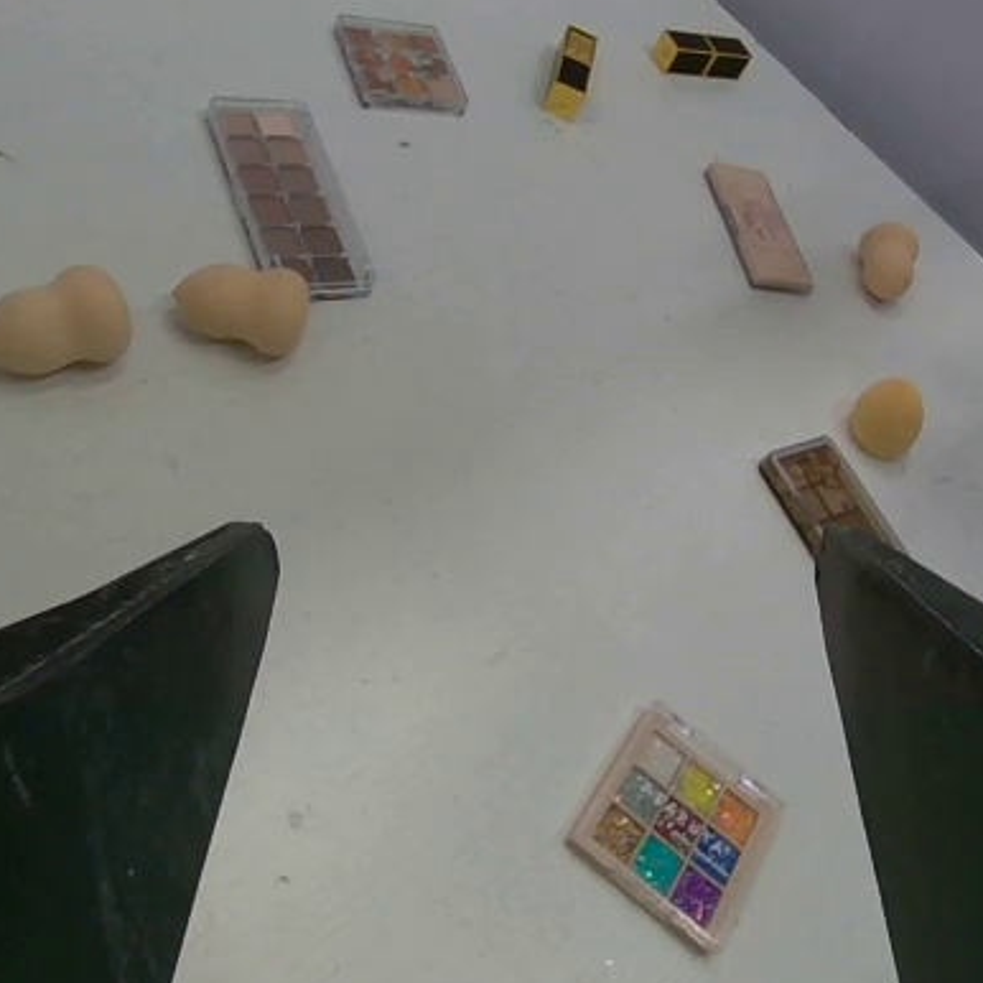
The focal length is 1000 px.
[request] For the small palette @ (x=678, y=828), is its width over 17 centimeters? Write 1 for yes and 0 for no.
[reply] 0
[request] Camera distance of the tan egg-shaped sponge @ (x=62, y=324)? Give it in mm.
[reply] 386 millimeters
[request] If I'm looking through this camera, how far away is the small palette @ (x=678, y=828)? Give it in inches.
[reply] 15.7 inches
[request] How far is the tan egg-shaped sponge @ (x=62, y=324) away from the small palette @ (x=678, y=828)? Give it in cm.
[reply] 31.3 centimeters
